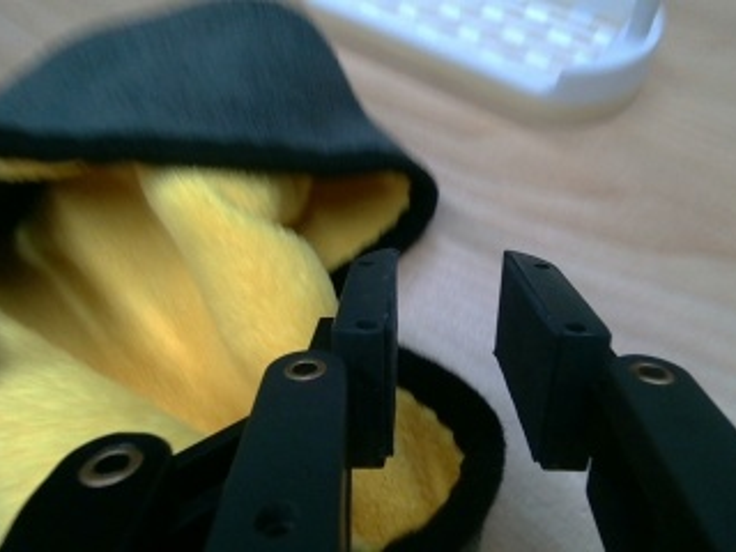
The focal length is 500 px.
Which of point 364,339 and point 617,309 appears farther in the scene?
point 617,309

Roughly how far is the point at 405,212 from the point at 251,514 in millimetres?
128

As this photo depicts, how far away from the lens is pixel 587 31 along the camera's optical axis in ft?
0.64

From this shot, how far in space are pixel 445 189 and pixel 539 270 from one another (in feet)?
0.29

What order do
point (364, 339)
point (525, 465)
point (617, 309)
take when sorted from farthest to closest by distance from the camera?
point (617, 309) → point (525, 465) → point (364, 339)

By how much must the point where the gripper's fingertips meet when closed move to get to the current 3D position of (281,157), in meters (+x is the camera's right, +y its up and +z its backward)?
(-0.040, 0.038, -0.022)

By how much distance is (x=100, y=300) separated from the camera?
15.3 centimetres

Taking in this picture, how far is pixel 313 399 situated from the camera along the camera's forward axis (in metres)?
0.07

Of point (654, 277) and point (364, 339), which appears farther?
point (654, 277)

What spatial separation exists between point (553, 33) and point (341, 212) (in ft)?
0.39

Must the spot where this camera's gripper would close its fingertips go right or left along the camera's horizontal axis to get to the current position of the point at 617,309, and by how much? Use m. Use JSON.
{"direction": "right", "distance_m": 0.056}

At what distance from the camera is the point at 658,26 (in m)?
0.17

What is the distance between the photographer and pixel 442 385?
0.11m

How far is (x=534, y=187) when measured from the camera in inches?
6.74

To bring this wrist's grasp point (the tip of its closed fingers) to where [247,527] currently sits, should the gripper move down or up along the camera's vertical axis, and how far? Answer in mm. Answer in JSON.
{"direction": "down", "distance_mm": 17}

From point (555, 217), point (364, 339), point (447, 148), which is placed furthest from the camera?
point (447, 148)

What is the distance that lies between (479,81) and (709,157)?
0.09 meters

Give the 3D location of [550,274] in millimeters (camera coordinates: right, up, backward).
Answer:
(34, 0, -90)

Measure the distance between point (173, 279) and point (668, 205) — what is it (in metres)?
0.16

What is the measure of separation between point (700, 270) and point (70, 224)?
0.19 meters

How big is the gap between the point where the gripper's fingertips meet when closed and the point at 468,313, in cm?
4.0

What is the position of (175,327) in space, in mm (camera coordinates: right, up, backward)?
(-51, -14, -138)

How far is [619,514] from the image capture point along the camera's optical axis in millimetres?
60

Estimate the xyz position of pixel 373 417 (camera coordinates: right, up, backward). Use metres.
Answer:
(0.001, -0.022, -0.077)

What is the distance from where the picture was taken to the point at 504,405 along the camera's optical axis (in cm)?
12.5

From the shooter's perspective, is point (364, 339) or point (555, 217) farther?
point (555, 217)

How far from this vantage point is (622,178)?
0.17 metres
